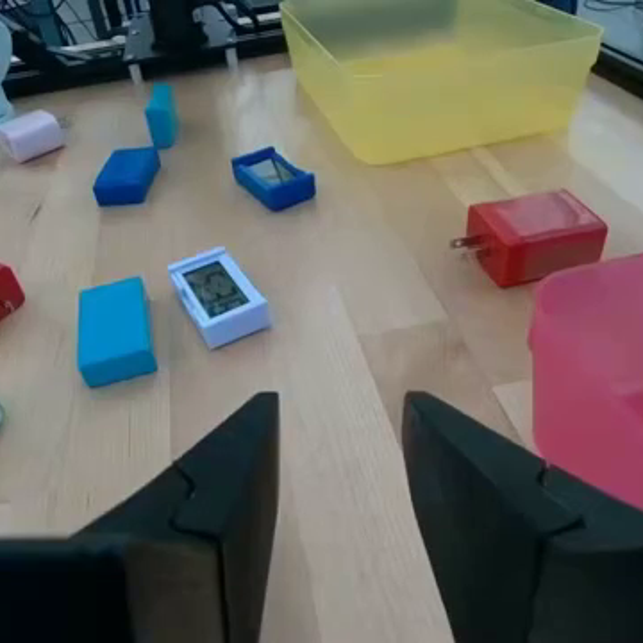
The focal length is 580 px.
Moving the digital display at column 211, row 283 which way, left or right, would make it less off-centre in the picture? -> right
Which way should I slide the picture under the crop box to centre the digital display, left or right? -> right
